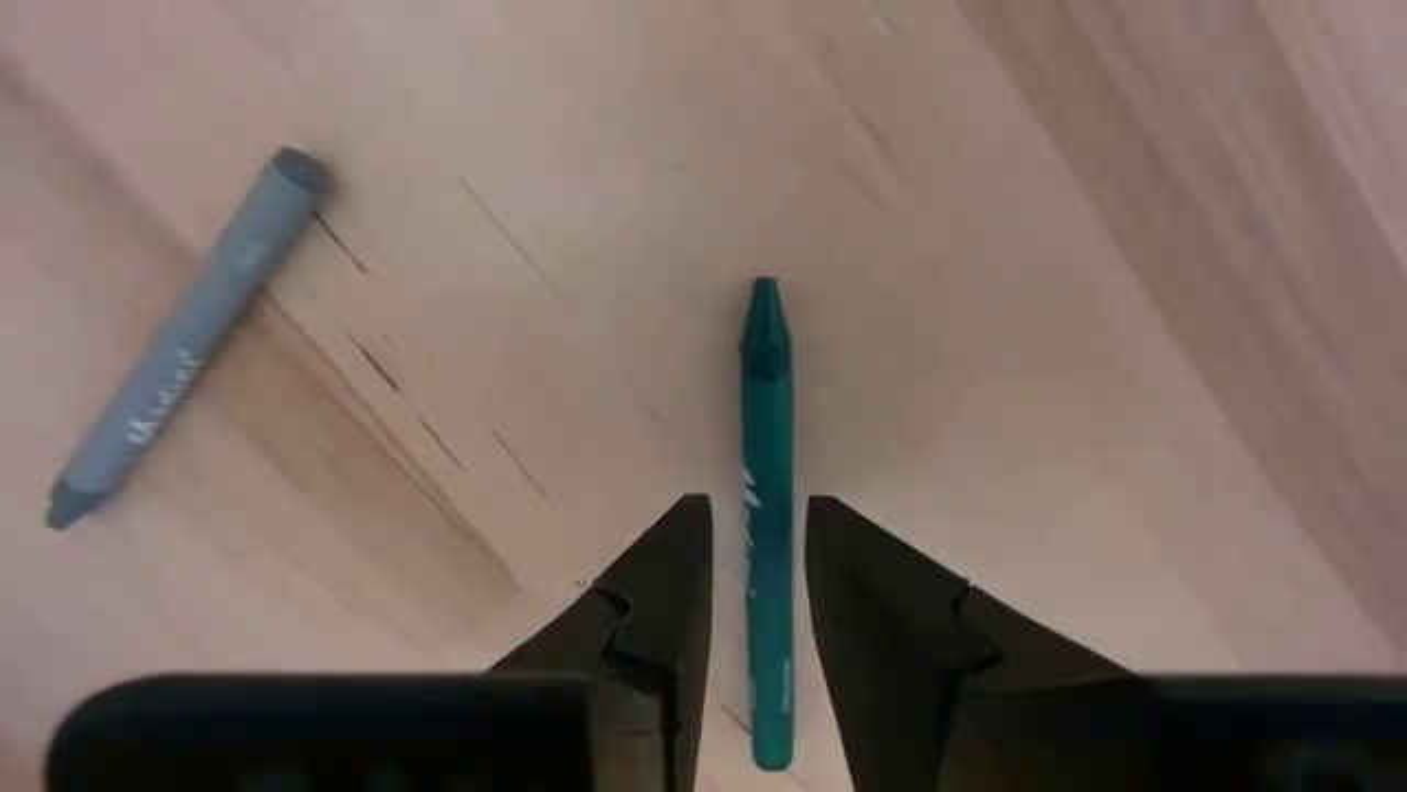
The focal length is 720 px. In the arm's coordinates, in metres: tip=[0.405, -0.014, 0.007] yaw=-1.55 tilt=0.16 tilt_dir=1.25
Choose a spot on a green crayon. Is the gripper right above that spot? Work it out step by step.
Green crayon: at (761, 511)
Spot straight below the gripper: (768, 508)
Error right in the picture ≈ -0.001 m
Error up in the picture ≈ -0.001 m
Picture right, in the arm's axes = (cos(yaw), sin(yaw)) = (cos(-1.55), sin(-1.55)) = (0.021, -1.000)
Picture up, in the arm's axes = (-sin(yaw), cos(yaw)) = (1.000, 0.021)
Move = error right · picture right + error up · picture up = -0.001 · (0.021, -1.000) + (-0.001) · (1.000, 0.021) = (-0.001, 0.001) m
Goal = tip + move = (0.405, -0.014) + (-0.001, 0.001) = (0.404, -0.013) m
Distance to move = √((-0.001)² + 0.001²) = 0.001 m
Lined up (within 0.02 m)? 0.001 < 0.02, so yes
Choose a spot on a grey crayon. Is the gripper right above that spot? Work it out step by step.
Grey crayon: at (181, 366)
Spot straight below the gripper: (768, 508)
Error right in the picture ≈ -0.099 m
Error up in the picture ≈ 0.020 m
Picture right, in the arm's axes = (cos(yaw), sin(yaw)) = (cos(-1.55), sin(-1.55)) = (0.021, -1.000)
Picture up, in the arm's axes = (-sin(yaw), cos(yaw)) = (1.000, 0.021)
Move = error right · picture right + error up · picture up = -0.099 · (0.021, -1.000) + 0.020 · (1.000, 0.021) = (0.018, 0.099) m
Goal = tip + move = (0.405, -0.014) + (0.018, 0.099) = (0.423, 0.085) m
Distance to move = √(0.018² + 0.099²) = 0.101 m
Lined up (within 0.02 m)? 0.101 ≥ 0.02, so no
